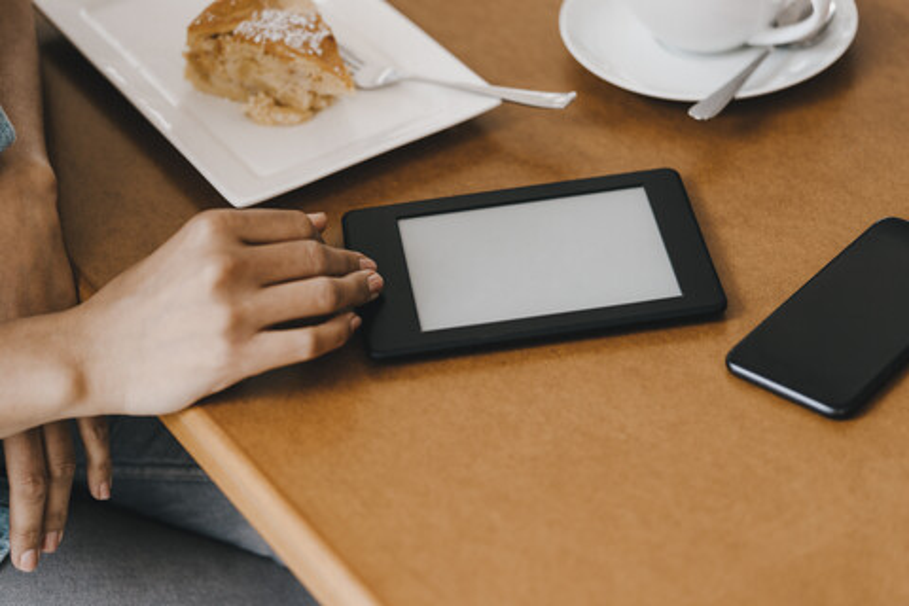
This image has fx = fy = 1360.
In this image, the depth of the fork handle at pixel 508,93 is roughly 727 millimetres.
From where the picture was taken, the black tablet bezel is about 626 millimetres away.
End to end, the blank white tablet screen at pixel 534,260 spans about 120 millimetres.
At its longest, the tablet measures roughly 150 millimetres.
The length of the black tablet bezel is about 149 millimetres.
